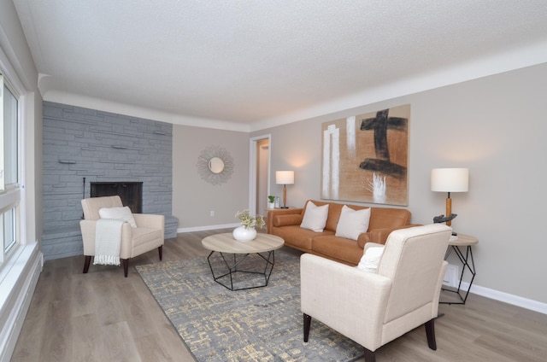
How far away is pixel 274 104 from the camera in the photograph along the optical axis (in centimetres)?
466

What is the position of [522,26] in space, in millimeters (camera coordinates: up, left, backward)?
(1255, -2027, -2264)

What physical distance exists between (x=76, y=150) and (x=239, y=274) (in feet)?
10.9

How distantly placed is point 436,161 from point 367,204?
107 centimetres

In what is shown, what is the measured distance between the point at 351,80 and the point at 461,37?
4.20 feet

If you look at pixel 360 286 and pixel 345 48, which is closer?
pixel 360 286

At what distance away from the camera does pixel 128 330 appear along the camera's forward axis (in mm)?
2098

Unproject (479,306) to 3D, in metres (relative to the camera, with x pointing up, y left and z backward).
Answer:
(-1.18, -1.93, -2.61)

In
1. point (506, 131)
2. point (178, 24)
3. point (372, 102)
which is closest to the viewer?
point (178, 24)

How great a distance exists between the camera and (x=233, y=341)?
196cm

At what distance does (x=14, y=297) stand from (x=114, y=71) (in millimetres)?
2528

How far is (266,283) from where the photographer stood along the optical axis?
118 inches

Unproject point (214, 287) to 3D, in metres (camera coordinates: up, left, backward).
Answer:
(-1.11, 0.61, -2.91)

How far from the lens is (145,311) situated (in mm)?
2410

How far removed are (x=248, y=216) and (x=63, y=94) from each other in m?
3.50

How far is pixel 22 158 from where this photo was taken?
2.89 metres

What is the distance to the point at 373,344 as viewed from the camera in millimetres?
1549

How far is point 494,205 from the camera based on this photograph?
9.18 ft

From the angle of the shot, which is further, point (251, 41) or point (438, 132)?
point (438, 132)

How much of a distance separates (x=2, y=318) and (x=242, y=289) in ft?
5.89

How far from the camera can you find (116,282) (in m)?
3.03

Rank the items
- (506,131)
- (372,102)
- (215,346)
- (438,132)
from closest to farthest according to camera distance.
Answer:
(215,346) < (506,131) < (438,132) < (372,102)

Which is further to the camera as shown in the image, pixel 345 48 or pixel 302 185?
pixel 302 185
